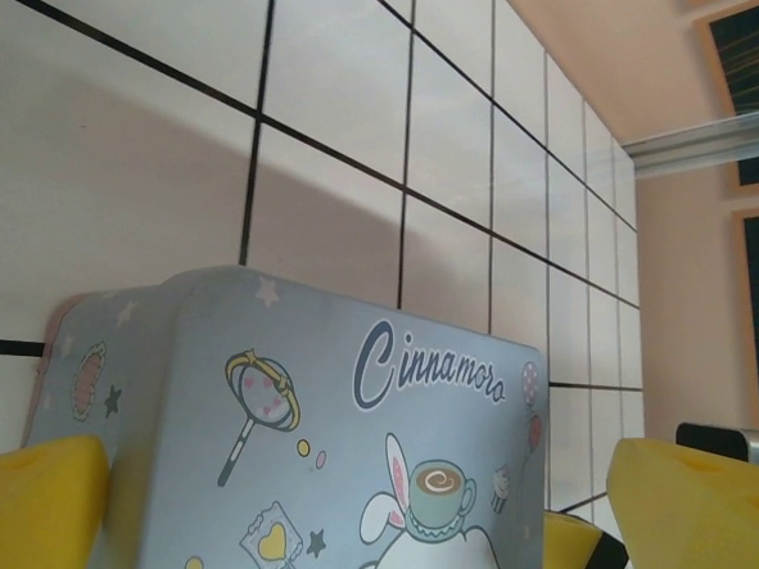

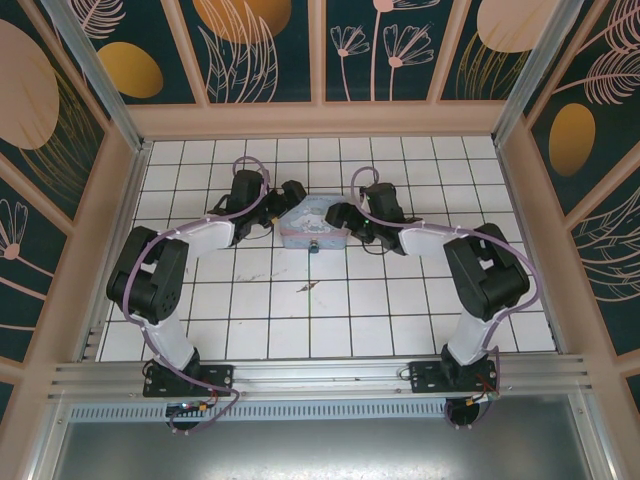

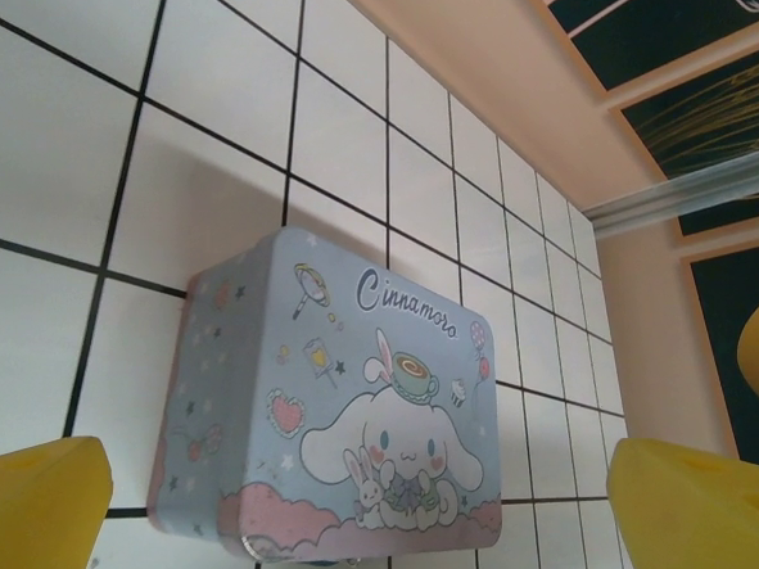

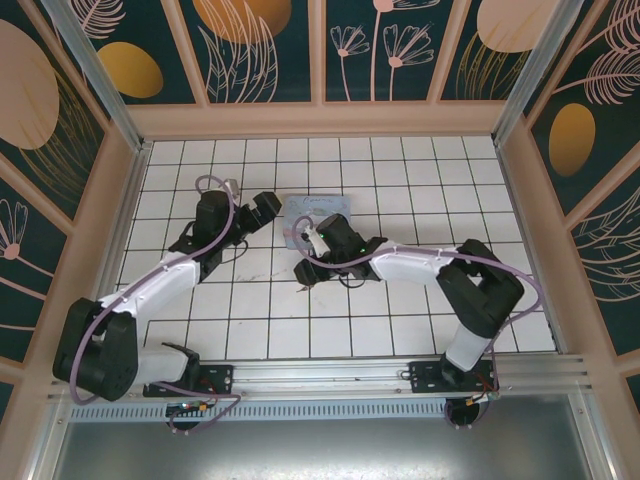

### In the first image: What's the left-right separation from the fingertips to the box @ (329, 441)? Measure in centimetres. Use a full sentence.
To line the gripper up with the box @ (329, 441), it needs to move 0.7 cm to the left.

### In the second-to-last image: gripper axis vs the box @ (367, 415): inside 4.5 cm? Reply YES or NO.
NO

